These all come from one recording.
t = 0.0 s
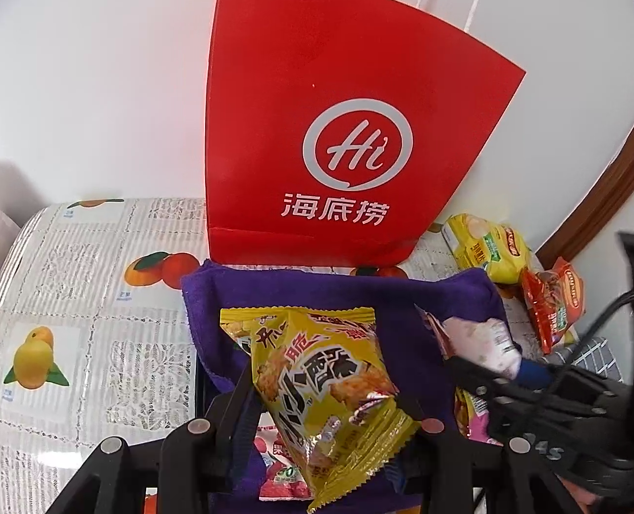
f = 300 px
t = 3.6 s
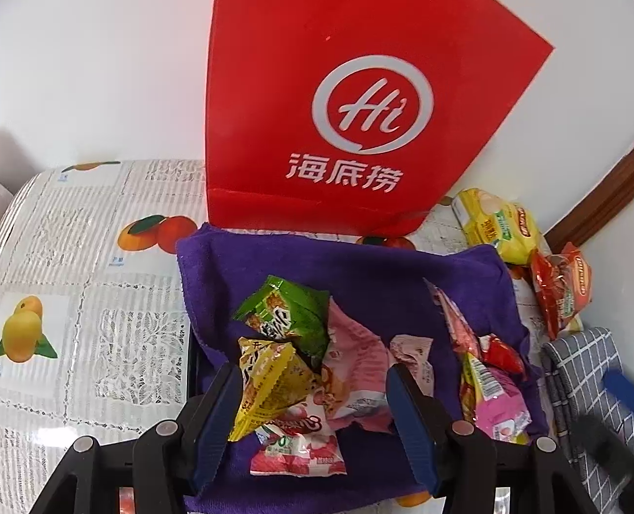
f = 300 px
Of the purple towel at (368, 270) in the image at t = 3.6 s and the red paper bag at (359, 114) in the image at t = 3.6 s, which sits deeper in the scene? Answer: It's the purple towel.
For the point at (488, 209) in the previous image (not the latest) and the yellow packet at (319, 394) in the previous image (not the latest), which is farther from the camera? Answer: I'd go with the point at (488, 209) in the previous image (not the latest).
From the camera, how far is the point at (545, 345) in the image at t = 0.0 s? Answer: The depth is 327 mm.
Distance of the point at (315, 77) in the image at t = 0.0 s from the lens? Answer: It's roughly 169 mm from the lens.
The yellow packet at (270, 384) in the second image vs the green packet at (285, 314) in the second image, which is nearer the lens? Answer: Pretty sure it's the yellow packet.
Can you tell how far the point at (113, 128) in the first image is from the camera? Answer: The depth is 266 mm.
